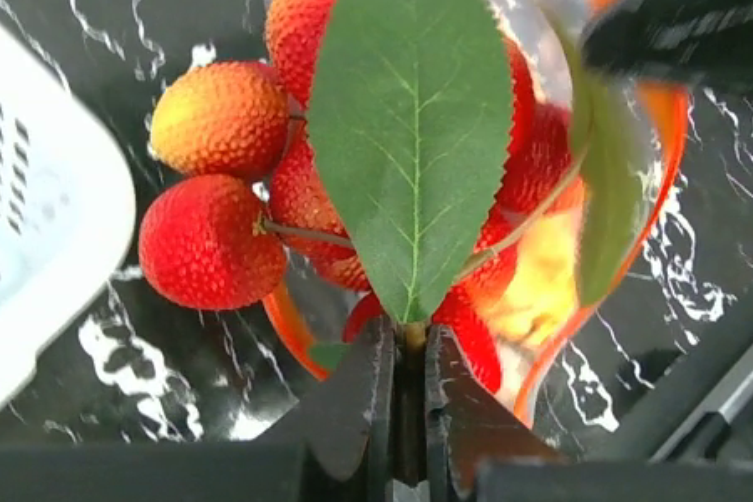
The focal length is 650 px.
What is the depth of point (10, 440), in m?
0.258
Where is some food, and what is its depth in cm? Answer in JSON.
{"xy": [206, 253], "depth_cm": 16.1}
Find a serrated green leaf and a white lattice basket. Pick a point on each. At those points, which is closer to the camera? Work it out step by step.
Serrated green leaf: at (410, 107), depth ≈ 12.1 cm
White lattice basket: at (9, 188), depth ≈ 24.0 cm
Depths: 12.1 < 24.0
Answer: serrated green leaf
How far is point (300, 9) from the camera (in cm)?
16.0
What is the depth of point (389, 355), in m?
0.120
